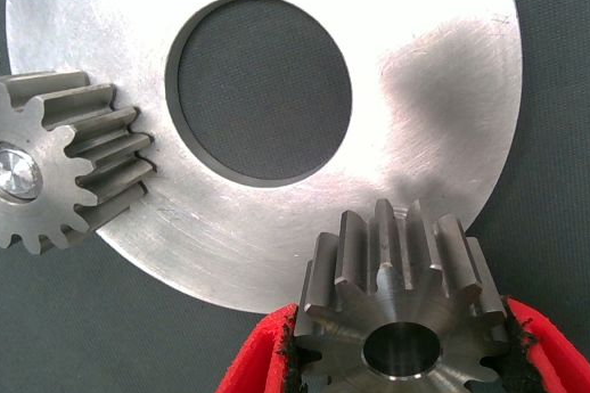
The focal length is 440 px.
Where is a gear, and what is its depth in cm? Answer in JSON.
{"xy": [63, 174], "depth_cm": 9.7}
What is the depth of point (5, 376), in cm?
16.8
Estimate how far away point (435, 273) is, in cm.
7.7
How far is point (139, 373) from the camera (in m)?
0.16
